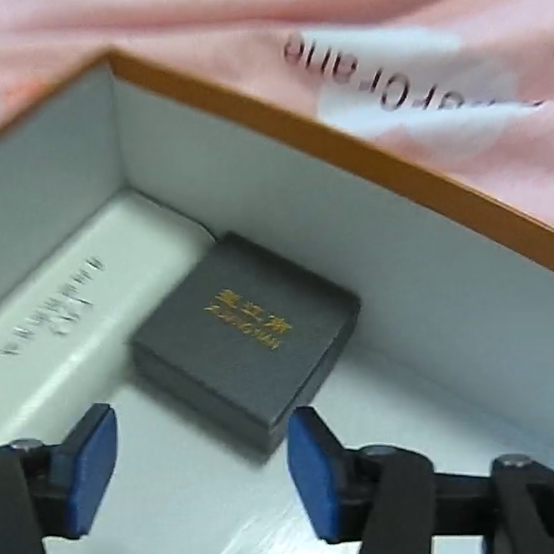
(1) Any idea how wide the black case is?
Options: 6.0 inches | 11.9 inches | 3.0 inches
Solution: 3.0 inches
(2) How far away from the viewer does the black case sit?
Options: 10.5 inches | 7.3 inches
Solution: 10.5 inches
